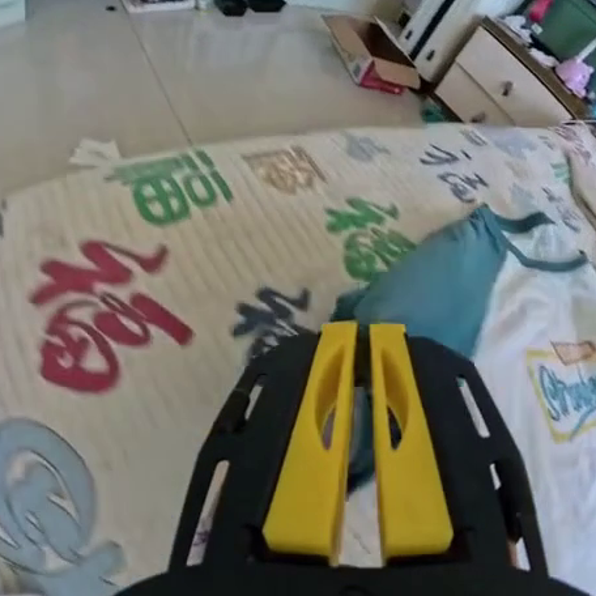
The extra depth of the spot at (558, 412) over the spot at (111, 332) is 8 cm.
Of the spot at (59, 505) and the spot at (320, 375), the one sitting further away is the spot at (59, 505).
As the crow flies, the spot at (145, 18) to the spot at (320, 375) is 181 cm.
